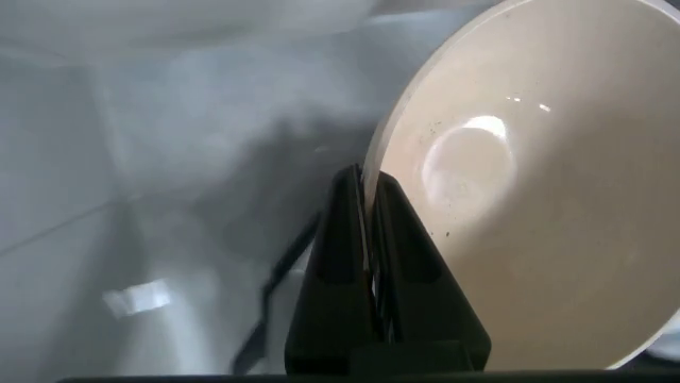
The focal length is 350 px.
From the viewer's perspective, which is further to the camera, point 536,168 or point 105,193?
point 105,193

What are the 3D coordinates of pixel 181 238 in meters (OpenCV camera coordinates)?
(-0.300, 0.079, 0.660)

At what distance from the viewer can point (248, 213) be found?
67.4cm

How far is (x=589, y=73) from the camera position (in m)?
0.140

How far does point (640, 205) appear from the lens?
15.2 cm

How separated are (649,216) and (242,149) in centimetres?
58.4

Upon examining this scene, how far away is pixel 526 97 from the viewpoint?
0.153 metres

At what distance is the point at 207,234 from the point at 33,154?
314mm

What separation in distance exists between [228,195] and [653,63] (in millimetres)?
619

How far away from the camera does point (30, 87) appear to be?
0.400 metres

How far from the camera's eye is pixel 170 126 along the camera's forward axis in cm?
59.6

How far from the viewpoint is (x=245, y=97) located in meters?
0.608

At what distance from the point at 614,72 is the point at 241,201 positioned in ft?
1.992

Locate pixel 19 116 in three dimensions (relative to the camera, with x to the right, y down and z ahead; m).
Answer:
(-0.355, -0.090, 0.382)

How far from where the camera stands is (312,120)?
0.647m

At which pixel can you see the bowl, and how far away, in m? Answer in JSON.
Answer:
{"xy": [531, 182], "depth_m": 0.170}

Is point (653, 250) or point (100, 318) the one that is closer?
point (653, 250)

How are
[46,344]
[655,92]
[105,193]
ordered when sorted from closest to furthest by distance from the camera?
1. [655,92]
2. [46,344]
3. [105,193]
